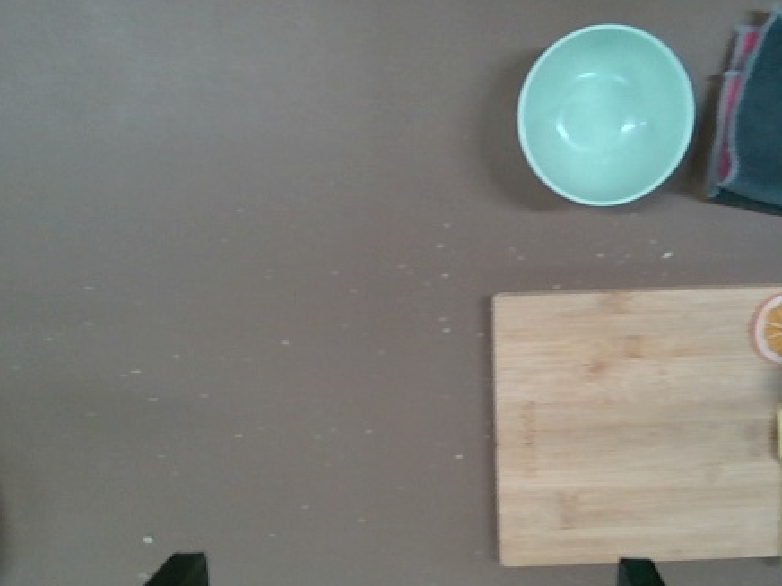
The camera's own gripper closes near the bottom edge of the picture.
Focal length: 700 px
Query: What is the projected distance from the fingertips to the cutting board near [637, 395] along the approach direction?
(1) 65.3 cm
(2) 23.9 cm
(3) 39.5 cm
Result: 3
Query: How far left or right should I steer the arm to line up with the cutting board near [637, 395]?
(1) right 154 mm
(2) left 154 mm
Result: 1
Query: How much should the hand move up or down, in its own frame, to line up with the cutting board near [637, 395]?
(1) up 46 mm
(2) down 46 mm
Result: 2
